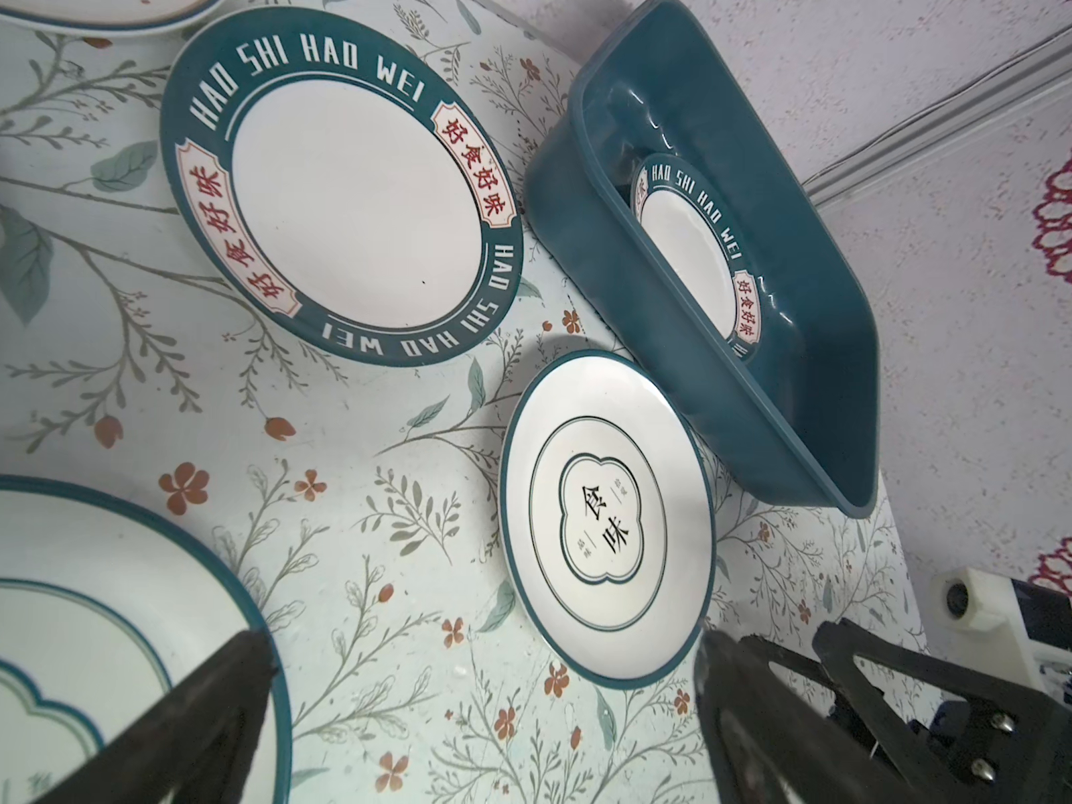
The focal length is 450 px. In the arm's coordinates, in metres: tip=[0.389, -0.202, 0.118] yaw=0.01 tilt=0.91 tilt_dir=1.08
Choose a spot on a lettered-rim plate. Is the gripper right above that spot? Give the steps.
Lettered-rim plate: at (252, 54)
Spot straight below the gripper: (331, 606)
Error right in the image ≈ -0.060 m
Error up in the image ≈ 0.230 m
Image right, in the arm's axes = (cos(yaw), sin(yaw)) = (cos(0.01), sin(0.01)) = (1.000, 0.010)
Image up, in the arm's axes = (-sin(yaw), cos(yaw)) = (-0.010, 1.000)
Move = error right * image right + error up * image up = -0.060 * (1.000, 0.010) + 0.230 * (-0.010, 1.000) = (-0.062, 0.229) m
Goal = tip + move = (0.389, -0.202) + (-0.062, 0.229) = (0.327, 0.027) m
Distance to move = sqrt((-0.062)^2 + 0.229^2) = 0.237 m
Lined up (within 0.02 m)? 0.237 >= 0.02, so no
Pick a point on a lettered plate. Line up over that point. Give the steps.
Lettered plate: at (51, 604)
Spot straight below the gripper: (331, 606)
Error right in the image ≈ -0.088 m
Error up in the image ≈ 0.005 m
Image right, in the arm's axes = (cos(yaw), sin(yaw)) = (cos(0.01), sin(0.01)) = (1.000, 0.010)
Image up, in the arm's axes = (-sin(yaw), cos(yaw)) = (-0.010, 1.000)
Move = error right * image right + error up * image up = -0.088 * (1.000, 0.010) + 0.005 * (-0.010, 1.000) = (-0.088, 0.004) m
Goal = tip + move = (0.389, -0.202) + (-0.088, 0.004) = (0.301, -0.198) m
Distance to move = sqrt((-0.088)^2 + 0.004^2) = 0.088 m
Lined up to begin with (within 0.02 m)? 0.088 >= 0.02, so no
